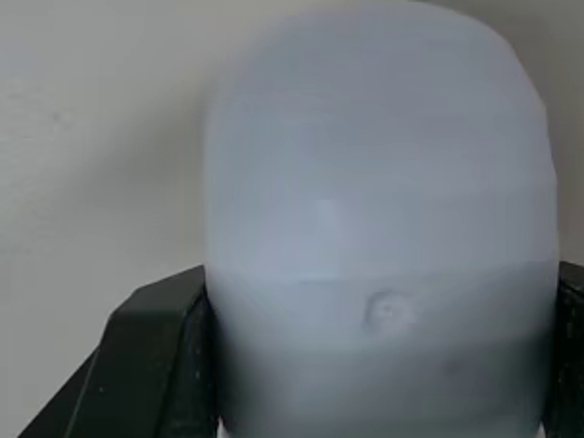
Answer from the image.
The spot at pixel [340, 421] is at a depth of three inches.
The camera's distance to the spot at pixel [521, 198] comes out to three inches.
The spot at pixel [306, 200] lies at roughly three inches from the camera.
